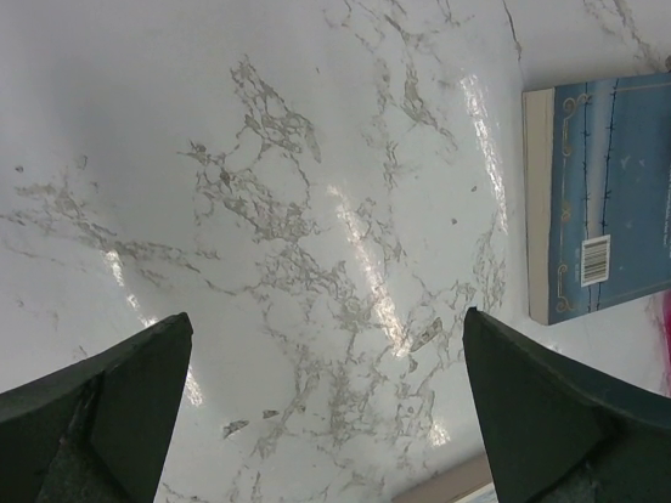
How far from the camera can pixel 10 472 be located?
2.56 inches

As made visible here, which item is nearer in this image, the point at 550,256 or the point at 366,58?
the point at 366,58

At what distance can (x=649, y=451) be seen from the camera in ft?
0.201

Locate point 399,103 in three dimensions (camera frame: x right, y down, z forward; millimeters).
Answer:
(35, -80, 261)

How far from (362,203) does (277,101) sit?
7.0cm

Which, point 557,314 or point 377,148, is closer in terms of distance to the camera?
point 377,148

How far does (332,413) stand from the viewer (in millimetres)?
284

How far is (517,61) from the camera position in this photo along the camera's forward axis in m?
0.279

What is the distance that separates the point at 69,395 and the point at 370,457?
25.1cm

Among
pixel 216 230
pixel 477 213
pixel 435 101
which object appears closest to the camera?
pixel 216 230

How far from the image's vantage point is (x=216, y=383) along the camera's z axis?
0.845 feet

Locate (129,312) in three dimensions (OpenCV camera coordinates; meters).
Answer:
(-0.103, 0.031, 0.236)

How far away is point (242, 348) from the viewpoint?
25.8 centimetres

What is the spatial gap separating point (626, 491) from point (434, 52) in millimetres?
242

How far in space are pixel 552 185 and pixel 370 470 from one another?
0.684 feet

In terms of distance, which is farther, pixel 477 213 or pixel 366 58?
pixel 477 213

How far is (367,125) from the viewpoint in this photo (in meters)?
0.257

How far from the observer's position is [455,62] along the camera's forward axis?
267mm

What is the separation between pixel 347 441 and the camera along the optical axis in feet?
0.957

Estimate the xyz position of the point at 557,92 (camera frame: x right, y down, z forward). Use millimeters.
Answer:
(121, -86, 261)

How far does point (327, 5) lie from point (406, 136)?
7.8 centimetres

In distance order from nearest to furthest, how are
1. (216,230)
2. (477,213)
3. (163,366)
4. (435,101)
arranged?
1. (163,366)
2. (216,230)
3. (435,101)
4. (477,213)

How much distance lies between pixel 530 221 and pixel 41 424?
285mm
